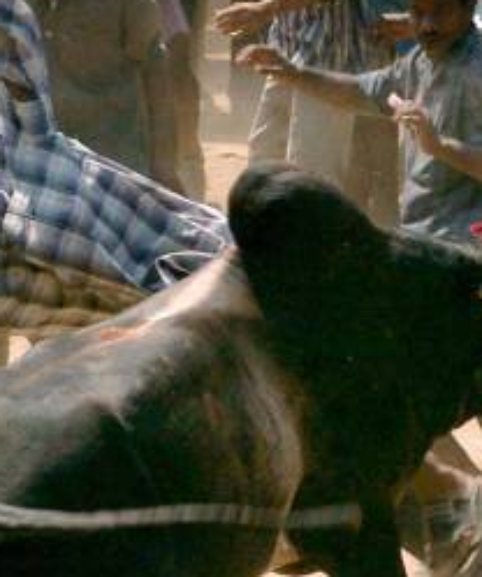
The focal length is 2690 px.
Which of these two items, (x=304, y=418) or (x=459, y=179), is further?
(x=459, y=179)

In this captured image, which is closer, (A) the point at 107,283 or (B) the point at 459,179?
(A) the point at 107,283

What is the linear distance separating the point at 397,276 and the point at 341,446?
1.50 ft

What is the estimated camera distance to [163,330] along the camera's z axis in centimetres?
602

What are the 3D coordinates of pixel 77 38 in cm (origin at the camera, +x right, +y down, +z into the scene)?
(-58, -90, 974)

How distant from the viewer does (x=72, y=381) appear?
577 cm

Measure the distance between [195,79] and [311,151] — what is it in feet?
5.12

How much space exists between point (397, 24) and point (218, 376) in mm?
4223

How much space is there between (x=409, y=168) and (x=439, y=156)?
1.26ft

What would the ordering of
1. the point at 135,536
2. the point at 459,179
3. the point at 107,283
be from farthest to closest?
the point at 459,179, the point at 107,283, the point at 135,536

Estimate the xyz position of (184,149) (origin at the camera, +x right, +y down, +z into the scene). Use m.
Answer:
(-0.25, -0.62, 12.08)

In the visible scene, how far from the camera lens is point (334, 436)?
637cm

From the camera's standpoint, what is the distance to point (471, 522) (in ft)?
23.7

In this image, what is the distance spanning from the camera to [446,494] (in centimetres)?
728

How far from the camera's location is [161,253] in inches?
275

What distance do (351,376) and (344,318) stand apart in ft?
0.45

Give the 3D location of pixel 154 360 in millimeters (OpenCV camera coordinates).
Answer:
(-190, 157, 5893)

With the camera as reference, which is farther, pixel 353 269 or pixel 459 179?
pixel 459 179

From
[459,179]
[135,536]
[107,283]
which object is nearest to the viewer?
[135,536]

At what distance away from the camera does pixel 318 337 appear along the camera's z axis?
20.8ft

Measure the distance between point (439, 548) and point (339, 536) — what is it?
91 cm

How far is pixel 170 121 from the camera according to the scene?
32.8ft

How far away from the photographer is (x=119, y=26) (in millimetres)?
9767
